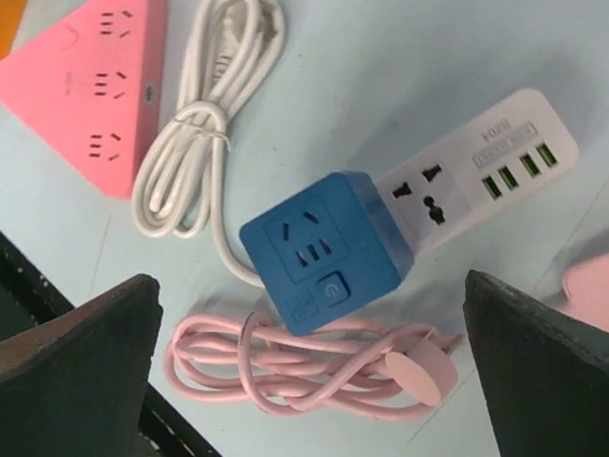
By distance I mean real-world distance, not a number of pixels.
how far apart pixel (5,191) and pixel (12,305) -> 9.2 cm
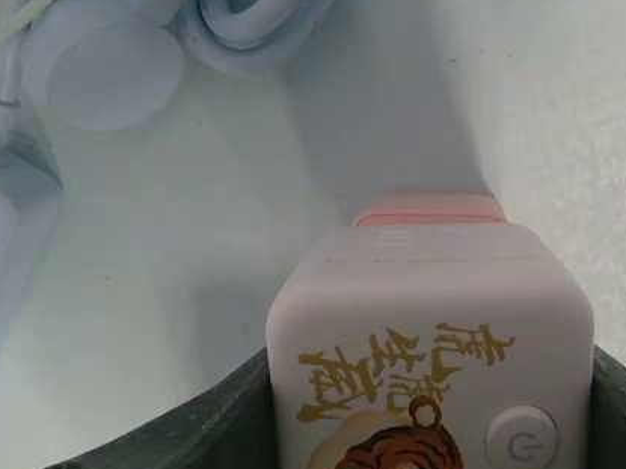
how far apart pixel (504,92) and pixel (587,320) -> 9.8 cm
